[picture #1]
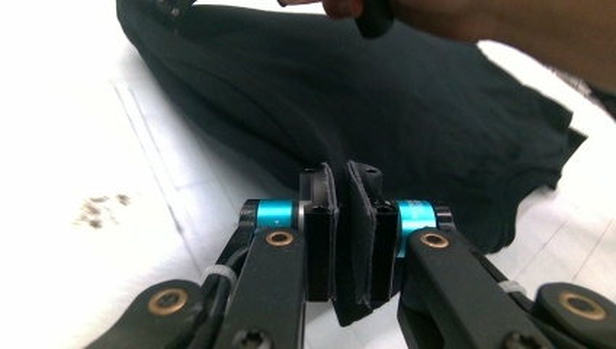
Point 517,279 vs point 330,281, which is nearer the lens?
Point 330,281.
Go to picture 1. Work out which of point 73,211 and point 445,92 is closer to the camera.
Point 73,211.
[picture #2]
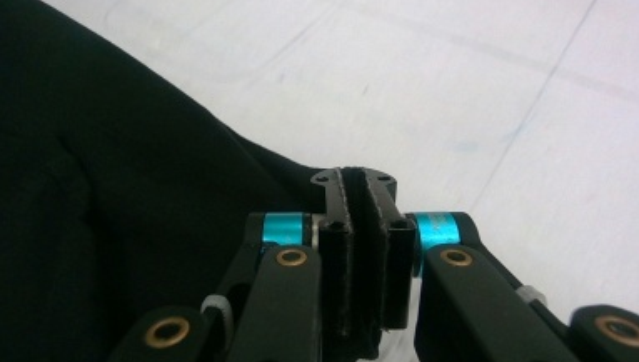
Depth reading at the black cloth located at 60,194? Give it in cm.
~18.0 centimeters.
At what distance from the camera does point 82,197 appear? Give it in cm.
~17.8 centimeters.
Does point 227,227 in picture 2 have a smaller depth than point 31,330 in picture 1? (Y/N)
N.
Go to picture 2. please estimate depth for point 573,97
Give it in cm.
~17.5 centimeters.
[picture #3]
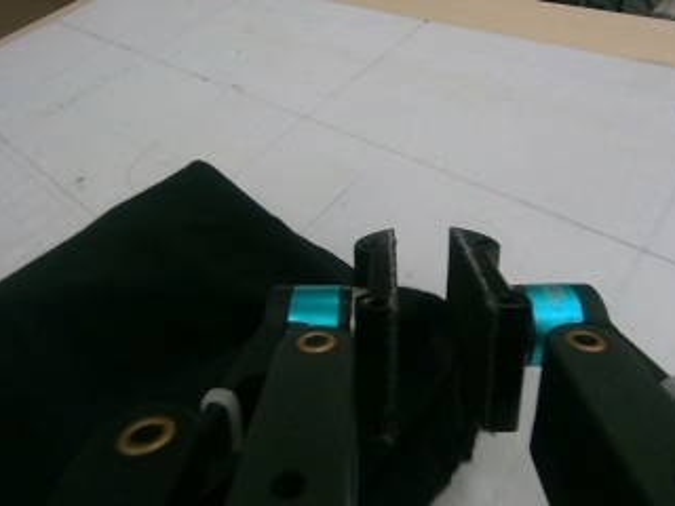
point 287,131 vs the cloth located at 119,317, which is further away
Point 287,131.
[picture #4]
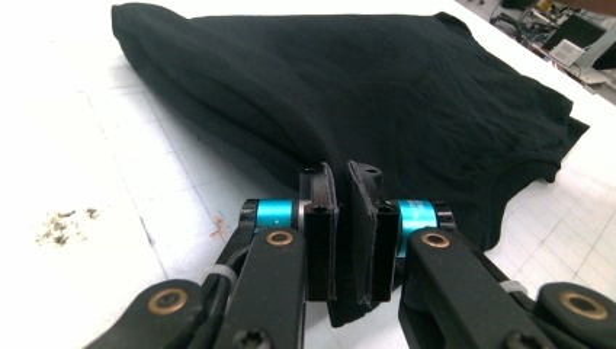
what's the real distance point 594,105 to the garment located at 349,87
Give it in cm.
~41.3 centimeters.
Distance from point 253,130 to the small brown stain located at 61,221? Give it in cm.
~8.2 centimeters.
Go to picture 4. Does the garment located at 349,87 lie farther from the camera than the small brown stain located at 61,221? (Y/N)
Y.
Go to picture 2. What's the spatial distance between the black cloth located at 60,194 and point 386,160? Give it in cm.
~16.3 centimeters.
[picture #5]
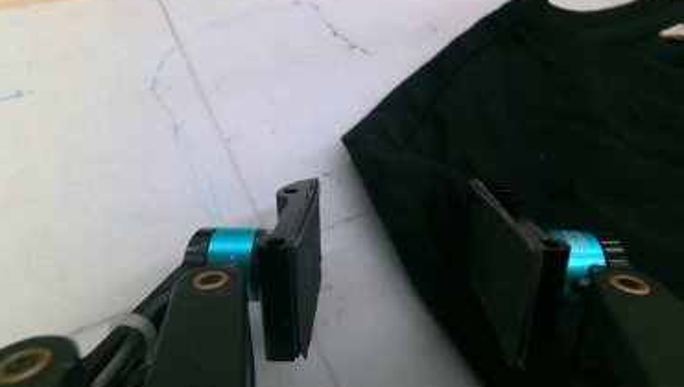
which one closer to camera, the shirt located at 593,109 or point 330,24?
The shirt located at 593,109.
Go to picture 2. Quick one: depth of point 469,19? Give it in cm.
~21.6 centimeters.
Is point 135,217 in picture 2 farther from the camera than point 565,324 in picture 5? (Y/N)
Y.
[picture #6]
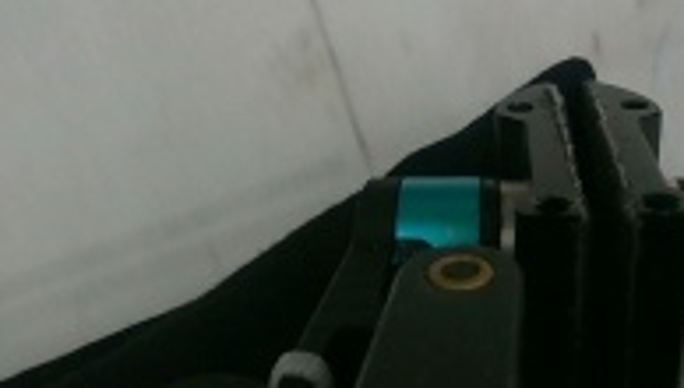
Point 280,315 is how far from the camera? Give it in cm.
~10.9 centimeters.
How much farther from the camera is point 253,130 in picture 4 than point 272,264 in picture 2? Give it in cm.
7.2 centimeters.
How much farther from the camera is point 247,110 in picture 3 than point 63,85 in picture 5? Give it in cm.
17.3 centimeters.
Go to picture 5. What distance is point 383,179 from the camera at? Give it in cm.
~9.7 centimeters.
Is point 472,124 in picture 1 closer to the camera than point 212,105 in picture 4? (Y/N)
N.
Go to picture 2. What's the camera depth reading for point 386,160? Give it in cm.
~16.3 centimeters.
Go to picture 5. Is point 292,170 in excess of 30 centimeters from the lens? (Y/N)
N.
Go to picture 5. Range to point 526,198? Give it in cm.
~10.2 centimeters.
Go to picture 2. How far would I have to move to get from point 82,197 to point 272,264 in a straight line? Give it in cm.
~15.6 centimeters.
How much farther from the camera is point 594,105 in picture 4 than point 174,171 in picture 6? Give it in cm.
28.0 centimeters.
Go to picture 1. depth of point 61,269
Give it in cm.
~10.8 centimeters.
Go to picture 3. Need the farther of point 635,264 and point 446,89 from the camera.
Point 446,89.
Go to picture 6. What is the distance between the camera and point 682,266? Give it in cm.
~7.4 centimeters.
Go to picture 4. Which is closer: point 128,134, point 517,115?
Point 128,134.
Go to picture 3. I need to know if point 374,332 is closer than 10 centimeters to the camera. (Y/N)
Y.
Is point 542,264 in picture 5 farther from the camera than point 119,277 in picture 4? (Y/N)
N.
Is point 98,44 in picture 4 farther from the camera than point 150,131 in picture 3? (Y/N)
N.
